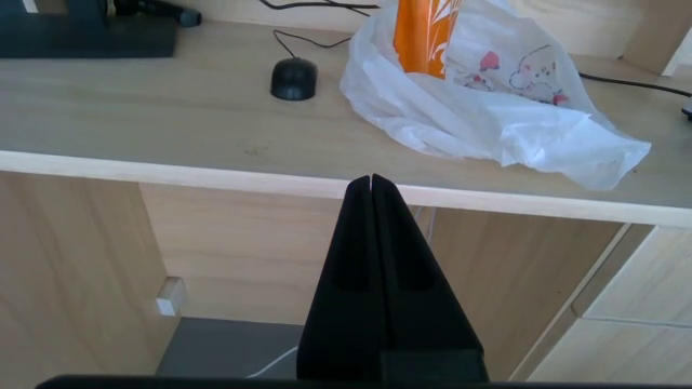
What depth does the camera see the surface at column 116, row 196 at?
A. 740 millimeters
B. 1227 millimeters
A

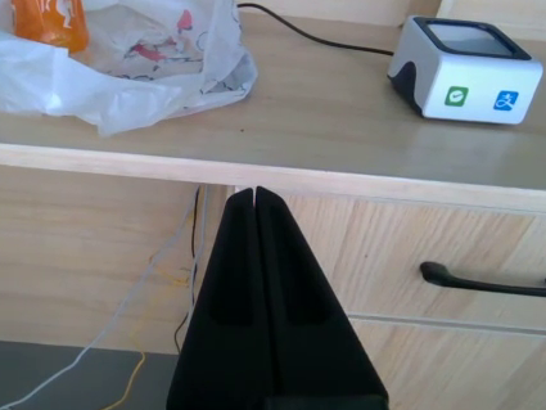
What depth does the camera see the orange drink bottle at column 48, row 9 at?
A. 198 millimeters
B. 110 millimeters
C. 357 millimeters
C

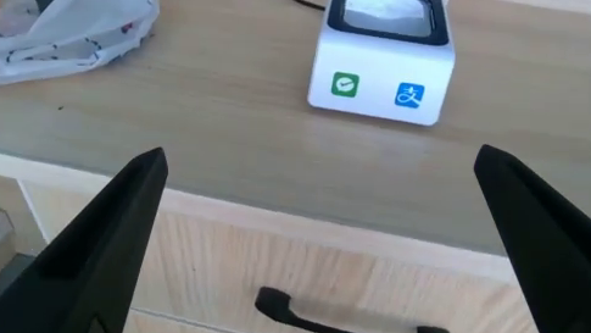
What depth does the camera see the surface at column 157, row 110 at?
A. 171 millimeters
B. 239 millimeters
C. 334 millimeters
B

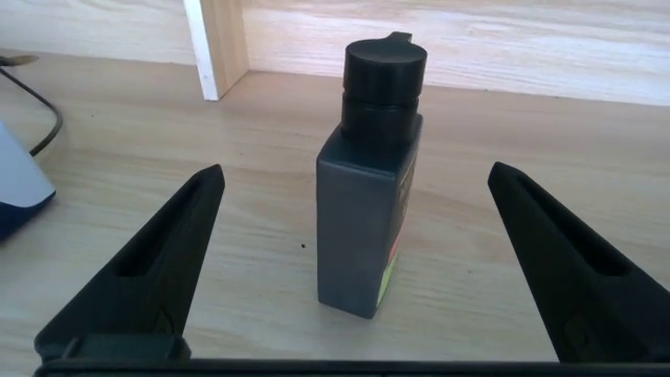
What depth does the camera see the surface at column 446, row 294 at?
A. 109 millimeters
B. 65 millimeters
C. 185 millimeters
C

